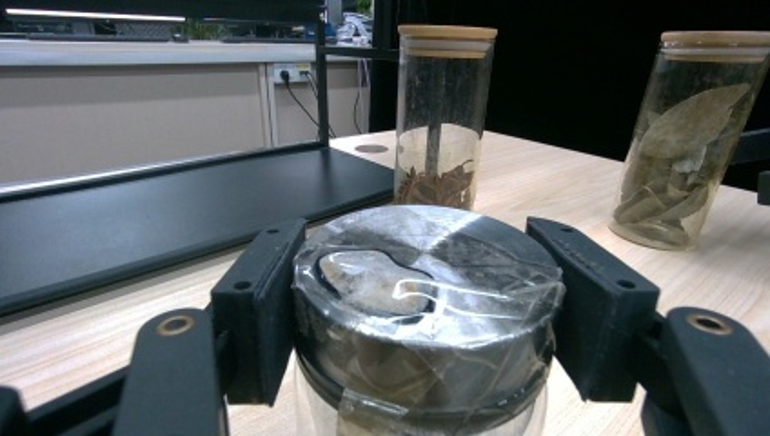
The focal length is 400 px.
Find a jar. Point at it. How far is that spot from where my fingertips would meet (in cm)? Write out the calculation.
Where the fingertips would meet: at (417, 244), depth ≈ 11.4 cm
Jar: at (707, 77), depth ≈ 26.2 cm
Forward = object depth − fingertip depth = 26.2 − 11.4 = 14.8 cm
Right of the fingertips ≈ 20.7 cm
Down from the fingertips ≈ -10.2 cm
Straight-line distance = √(forward² + right² + down²) = √(14.8² + 20.7² + (-10.2)²) = 27.4 cm
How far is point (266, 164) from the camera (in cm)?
46.3
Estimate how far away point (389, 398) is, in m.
0.057
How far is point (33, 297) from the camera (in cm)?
21.6
